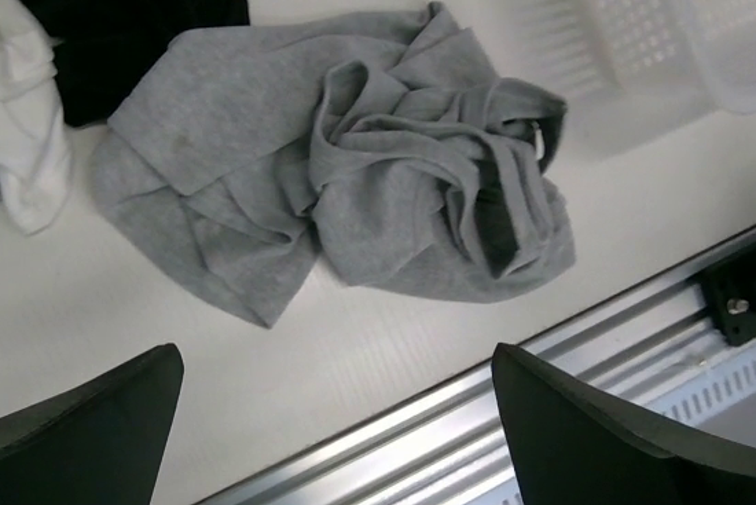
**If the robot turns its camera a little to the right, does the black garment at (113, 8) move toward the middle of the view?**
no

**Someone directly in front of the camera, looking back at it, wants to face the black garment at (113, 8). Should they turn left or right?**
right

